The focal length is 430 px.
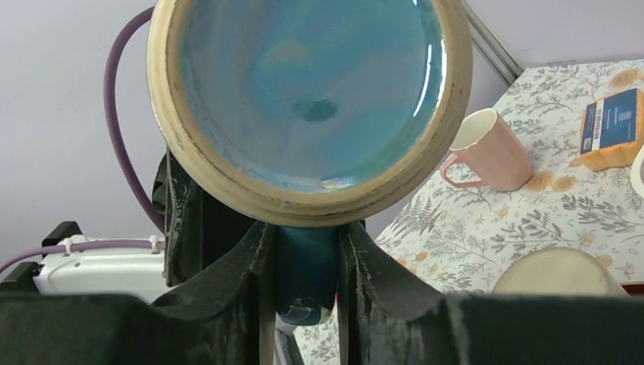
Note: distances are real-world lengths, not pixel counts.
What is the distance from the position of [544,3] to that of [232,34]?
734 mm

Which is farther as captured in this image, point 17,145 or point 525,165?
point 17,145

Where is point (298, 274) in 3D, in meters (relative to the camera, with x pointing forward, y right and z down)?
(0.126, -0.007, 0.027)

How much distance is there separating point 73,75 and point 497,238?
0.723m

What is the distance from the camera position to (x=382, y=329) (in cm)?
6.0

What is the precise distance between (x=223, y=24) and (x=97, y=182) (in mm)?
746

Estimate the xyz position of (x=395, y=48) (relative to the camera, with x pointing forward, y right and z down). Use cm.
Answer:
(10.6, 1.8, -3.4)

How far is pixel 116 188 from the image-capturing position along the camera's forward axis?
757 millimetres

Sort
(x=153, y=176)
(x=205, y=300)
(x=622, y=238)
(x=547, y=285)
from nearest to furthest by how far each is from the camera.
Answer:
(x=205, y=300)
(x=547, y=285)
(x=622, y=238)
(x=153, y=176)

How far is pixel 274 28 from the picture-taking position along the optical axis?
0.105m

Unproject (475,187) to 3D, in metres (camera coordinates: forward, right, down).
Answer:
(0.717, 0.257, 0.009)

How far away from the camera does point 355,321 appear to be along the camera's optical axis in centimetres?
9.2

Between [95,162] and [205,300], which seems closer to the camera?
[205,300]

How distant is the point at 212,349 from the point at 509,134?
0.621 m

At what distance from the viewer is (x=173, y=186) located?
214 millimetres

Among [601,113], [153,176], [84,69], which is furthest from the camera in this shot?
[153,176]

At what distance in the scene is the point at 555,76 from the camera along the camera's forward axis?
2.499ft

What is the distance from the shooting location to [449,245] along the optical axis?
0.667 m

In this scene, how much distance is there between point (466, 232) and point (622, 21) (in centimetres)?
37.5

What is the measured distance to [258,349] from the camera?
0.310 feet

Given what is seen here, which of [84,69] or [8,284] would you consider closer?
[8,284]

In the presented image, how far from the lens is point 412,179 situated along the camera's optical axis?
4.30 inches

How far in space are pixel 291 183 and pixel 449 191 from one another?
0.700 meters
